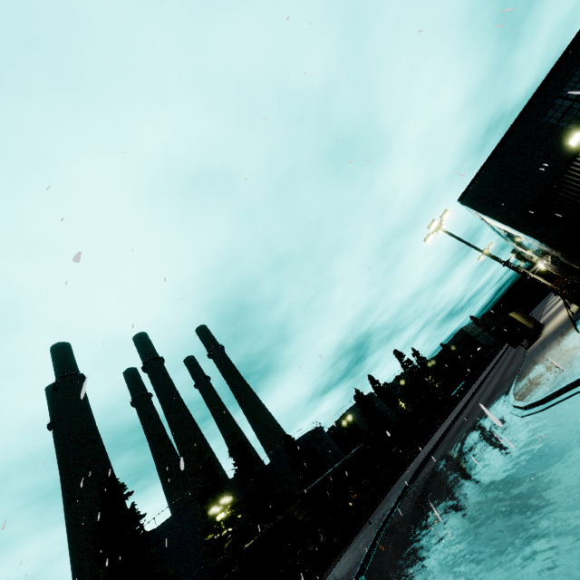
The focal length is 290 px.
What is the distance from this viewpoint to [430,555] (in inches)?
377

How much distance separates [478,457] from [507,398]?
826 centimetres

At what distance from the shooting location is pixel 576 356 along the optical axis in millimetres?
13148

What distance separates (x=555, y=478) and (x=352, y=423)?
52.3m

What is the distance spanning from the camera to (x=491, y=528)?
7.69m

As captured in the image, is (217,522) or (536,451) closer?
(536,451)

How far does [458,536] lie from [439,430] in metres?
34.8

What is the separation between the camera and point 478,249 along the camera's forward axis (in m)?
18.3

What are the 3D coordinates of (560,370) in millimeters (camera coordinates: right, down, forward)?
(12673, 3757, 13586)

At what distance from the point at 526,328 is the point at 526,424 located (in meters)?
24.1

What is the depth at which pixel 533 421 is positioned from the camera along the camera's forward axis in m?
11.9

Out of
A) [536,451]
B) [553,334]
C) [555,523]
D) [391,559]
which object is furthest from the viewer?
[553,334]

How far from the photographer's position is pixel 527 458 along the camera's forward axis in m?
9.44

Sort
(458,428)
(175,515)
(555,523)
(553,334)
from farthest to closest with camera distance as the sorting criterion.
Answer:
(175,515) > (458,428) > (553,334) > (555,523)

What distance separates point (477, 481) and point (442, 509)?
206 cm

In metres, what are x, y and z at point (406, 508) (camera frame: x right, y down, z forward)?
(7.36, 13.83, 18.33)

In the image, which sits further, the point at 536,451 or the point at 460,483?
the point at 460,483

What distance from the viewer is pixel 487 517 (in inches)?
331

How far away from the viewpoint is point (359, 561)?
15.7 m

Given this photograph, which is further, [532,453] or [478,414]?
[478,414]

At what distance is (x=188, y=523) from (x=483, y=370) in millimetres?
73705

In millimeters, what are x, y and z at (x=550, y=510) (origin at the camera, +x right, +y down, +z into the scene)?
(5622, 4762, 6258)

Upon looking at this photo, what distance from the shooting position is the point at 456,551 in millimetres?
8281
